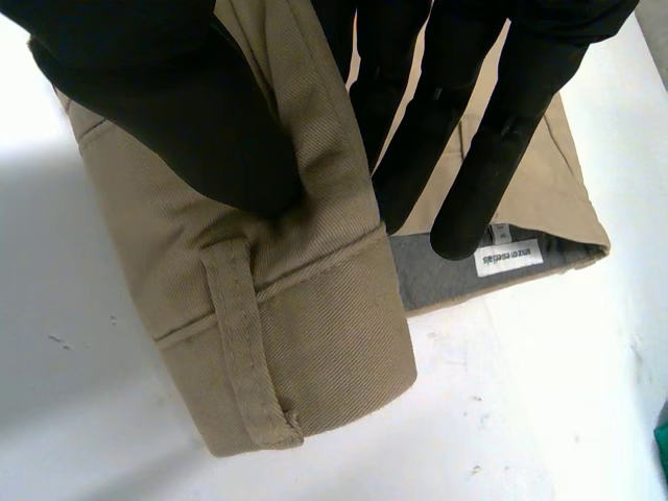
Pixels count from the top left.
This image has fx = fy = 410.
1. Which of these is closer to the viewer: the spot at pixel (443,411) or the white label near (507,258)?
the spot at pixel (443,411)
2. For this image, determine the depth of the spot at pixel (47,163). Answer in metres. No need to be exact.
Close to 0.14m.
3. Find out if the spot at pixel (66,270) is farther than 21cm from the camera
no
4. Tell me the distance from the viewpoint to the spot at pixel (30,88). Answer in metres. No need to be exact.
0.14m.
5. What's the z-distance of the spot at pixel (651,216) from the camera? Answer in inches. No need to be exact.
Looks like 16in.
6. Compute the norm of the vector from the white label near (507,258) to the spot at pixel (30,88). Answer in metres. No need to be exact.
My estimate is 0.25m.
